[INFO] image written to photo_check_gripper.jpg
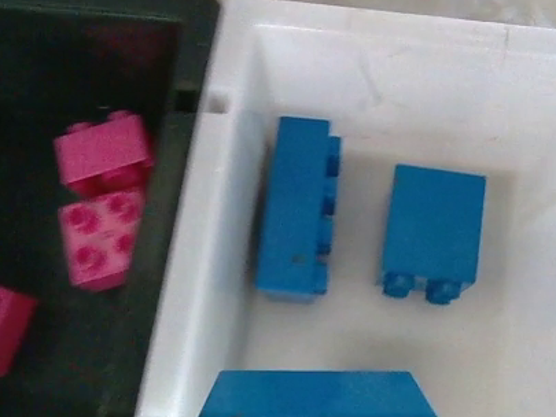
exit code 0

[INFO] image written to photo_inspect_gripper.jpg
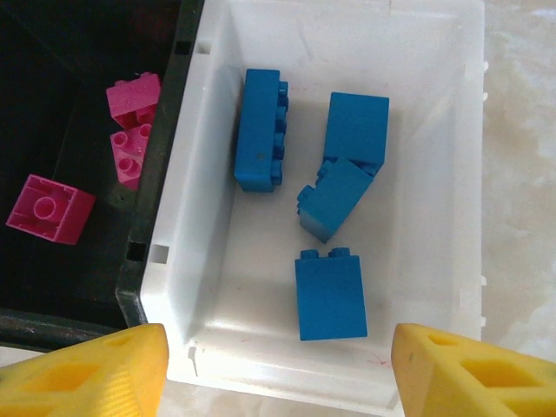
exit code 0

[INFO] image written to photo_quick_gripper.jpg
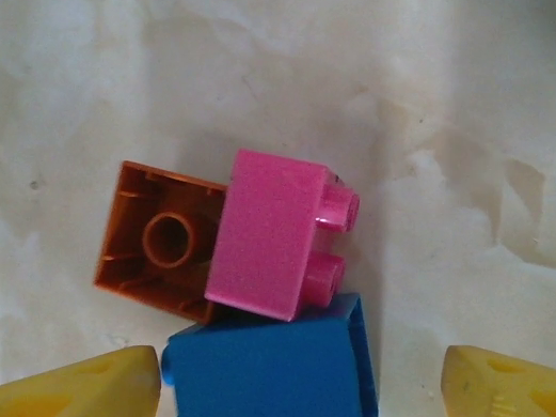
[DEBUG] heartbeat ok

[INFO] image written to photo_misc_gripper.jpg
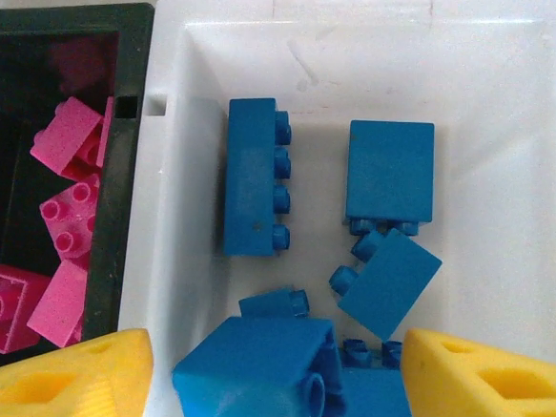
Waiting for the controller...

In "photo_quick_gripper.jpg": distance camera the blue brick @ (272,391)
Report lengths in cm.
8.3

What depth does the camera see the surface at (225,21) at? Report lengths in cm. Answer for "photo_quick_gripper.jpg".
12.3

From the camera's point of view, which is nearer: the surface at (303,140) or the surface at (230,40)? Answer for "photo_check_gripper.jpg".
surface at (230,40)

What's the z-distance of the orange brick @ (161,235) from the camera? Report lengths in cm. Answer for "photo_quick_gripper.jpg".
10.6

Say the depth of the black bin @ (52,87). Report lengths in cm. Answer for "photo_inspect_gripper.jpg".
21.1

